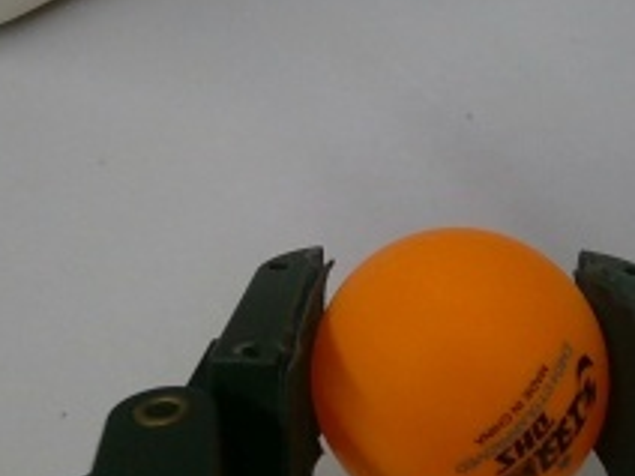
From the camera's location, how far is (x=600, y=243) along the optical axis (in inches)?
5.90

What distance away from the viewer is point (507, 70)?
0.184m

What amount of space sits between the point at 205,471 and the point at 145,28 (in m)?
0.199

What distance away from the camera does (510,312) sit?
0.216 feet

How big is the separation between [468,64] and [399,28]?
2.7 cm

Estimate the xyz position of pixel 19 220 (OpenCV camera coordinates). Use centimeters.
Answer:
(-8.2, -0.5, 18.9)

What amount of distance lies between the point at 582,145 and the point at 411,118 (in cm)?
4.7

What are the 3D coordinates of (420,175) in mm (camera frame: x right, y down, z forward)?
(28, -17, 170)

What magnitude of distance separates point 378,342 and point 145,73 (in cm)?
16.8

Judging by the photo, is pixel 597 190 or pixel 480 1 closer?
pixel 597 190

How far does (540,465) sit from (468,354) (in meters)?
0.015

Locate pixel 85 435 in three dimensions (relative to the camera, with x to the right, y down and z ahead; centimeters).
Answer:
(-5.2, 4.5, 15.1)

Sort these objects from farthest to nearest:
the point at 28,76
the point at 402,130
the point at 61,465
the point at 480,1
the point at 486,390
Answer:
the point at 28,76, the point at 480,1, the point at 402,130, the point at 61,465, the point at 486,390

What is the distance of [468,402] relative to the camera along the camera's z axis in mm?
63

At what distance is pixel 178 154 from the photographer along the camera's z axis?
191 mm

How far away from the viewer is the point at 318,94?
193 millimetres

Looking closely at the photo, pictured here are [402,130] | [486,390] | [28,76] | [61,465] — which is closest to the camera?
[486,390]

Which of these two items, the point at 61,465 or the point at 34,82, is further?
the point at 34,82

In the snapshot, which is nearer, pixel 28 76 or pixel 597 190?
pixel 597 190

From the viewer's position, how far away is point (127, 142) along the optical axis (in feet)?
0.647

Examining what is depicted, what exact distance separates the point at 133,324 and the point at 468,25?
0.130 m

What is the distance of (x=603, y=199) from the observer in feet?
0.511

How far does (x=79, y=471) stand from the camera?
14.7 cm
